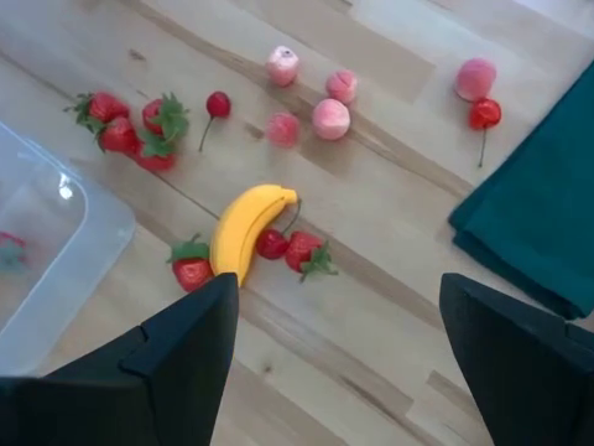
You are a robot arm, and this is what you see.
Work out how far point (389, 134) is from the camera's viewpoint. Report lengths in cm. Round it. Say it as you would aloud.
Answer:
Thirty-five centimetres.
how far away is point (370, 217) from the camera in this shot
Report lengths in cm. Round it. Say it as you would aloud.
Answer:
Thirty-four centimetres.
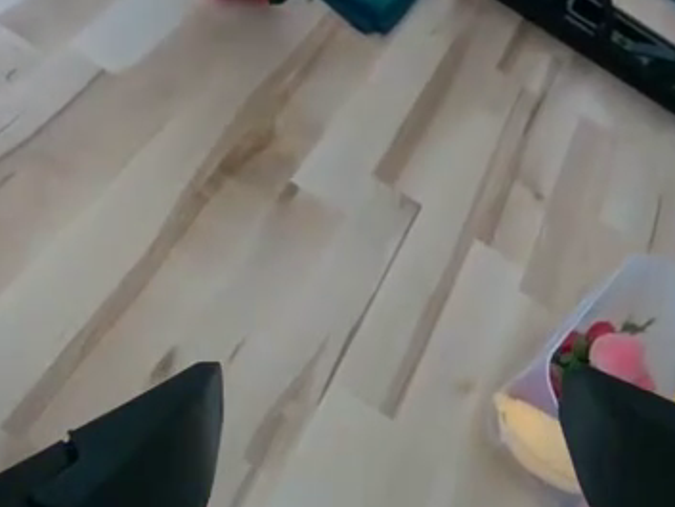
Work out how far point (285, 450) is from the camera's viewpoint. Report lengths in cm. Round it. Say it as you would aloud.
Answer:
Thirty-three centimetres.
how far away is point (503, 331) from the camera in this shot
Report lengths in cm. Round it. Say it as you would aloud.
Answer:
Forty-two centimetres.
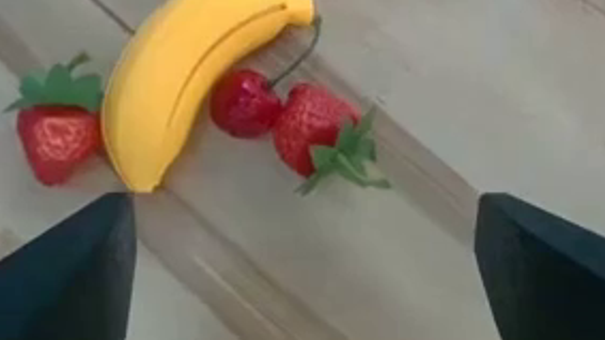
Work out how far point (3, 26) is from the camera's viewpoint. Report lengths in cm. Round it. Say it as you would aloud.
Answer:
Twenty-eight centimetres.
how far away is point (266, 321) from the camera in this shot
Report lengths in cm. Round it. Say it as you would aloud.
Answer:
Twenty-six centimetres.
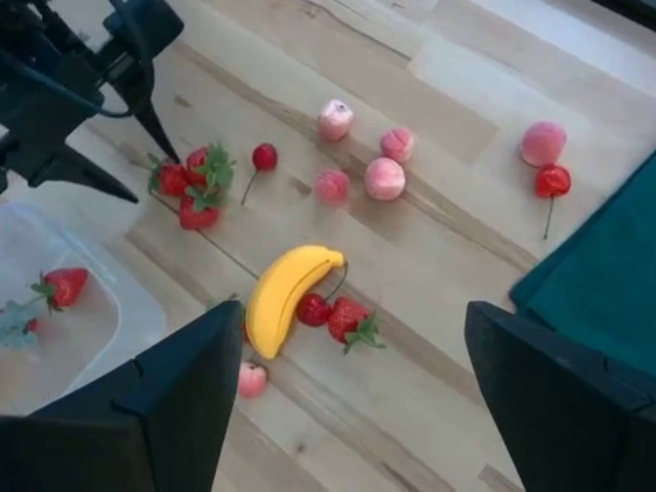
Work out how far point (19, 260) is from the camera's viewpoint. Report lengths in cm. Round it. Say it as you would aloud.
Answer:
Forty centimetres.
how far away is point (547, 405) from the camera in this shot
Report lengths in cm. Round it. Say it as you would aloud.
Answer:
Eight centimetres.
